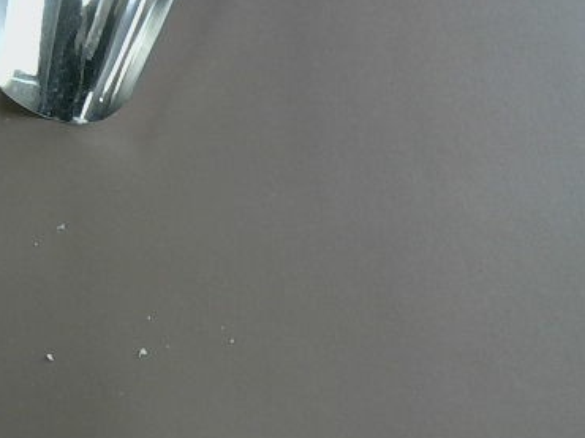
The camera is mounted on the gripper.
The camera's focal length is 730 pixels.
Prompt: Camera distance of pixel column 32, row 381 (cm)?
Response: I'd say 30.5 cm.

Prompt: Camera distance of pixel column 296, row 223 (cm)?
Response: I'd say 32.0 cm.

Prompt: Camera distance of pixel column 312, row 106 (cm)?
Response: I'd say 32.5 cm.

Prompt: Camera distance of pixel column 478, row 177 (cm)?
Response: I'd say 32.8 cm.

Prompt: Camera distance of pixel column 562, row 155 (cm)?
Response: I'd say 33.2 cm.

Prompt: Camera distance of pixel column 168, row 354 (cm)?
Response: I'd say 31.1 cm.

